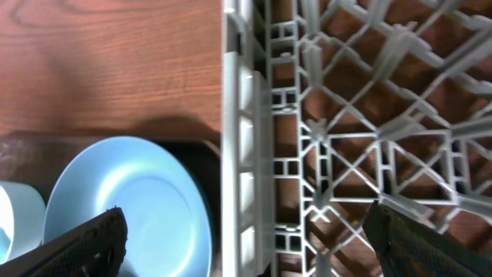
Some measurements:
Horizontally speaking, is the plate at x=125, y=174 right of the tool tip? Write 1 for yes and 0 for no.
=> 0
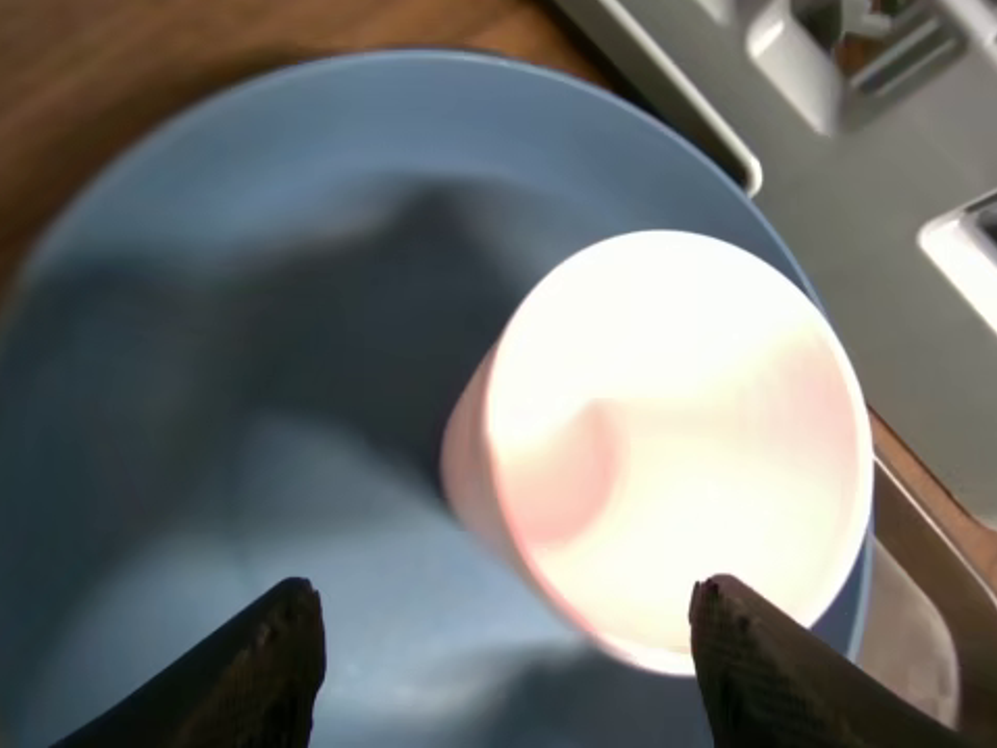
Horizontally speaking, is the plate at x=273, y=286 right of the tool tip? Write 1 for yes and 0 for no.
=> 0
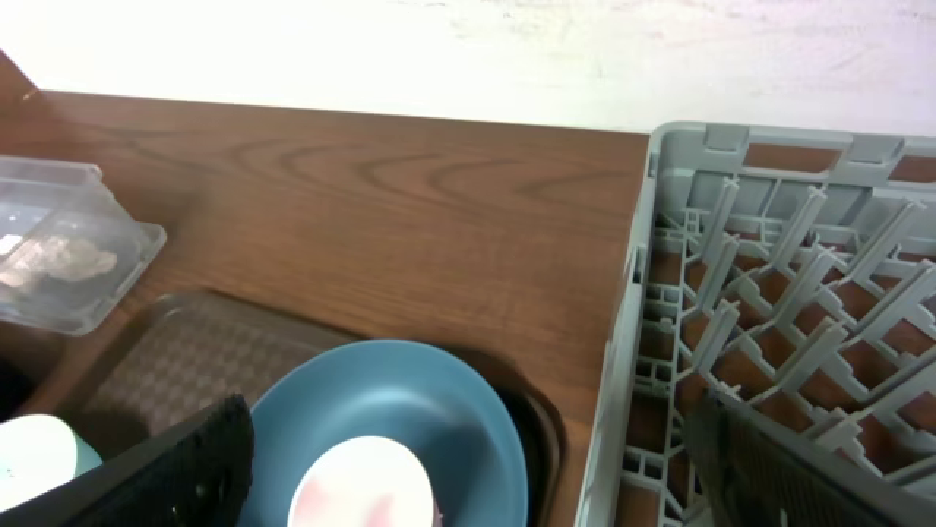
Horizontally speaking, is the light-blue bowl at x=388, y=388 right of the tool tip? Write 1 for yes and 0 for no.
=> 0
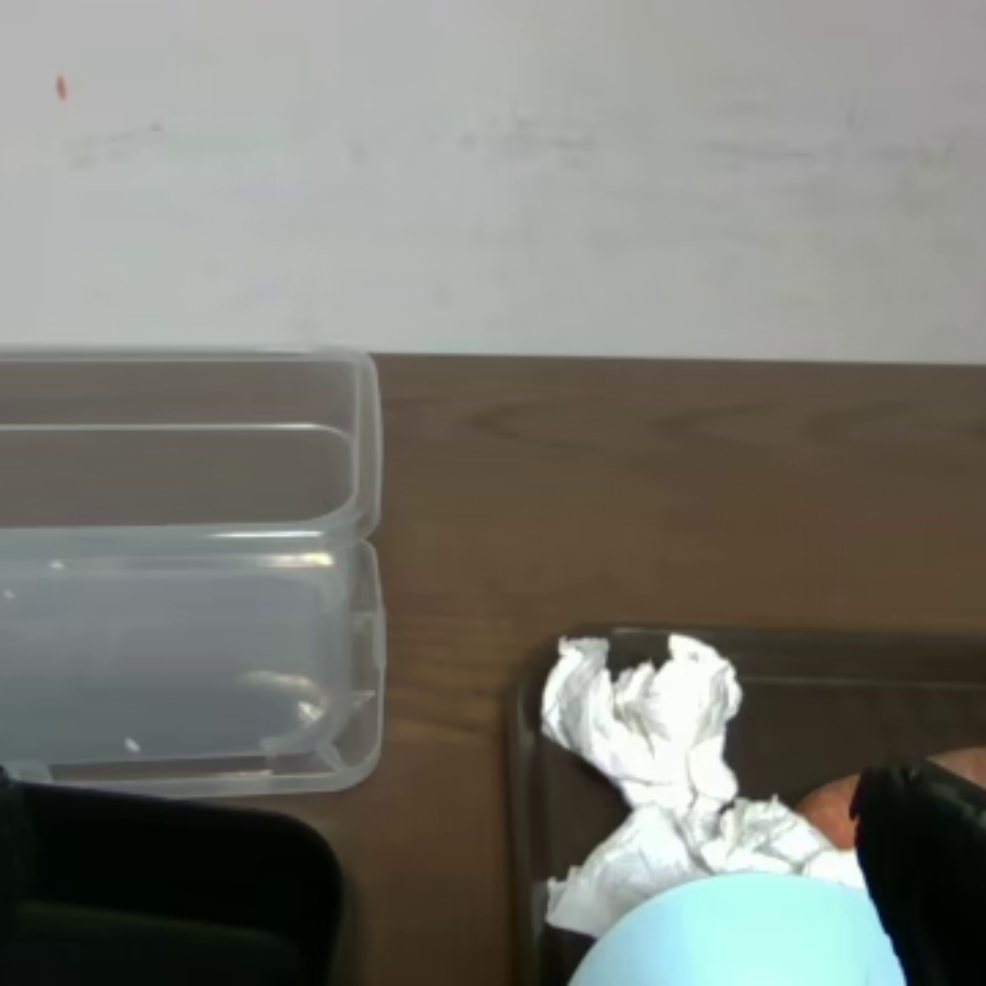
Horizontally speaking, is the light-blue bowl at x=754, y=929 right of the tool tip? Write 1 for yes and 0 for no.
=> 1
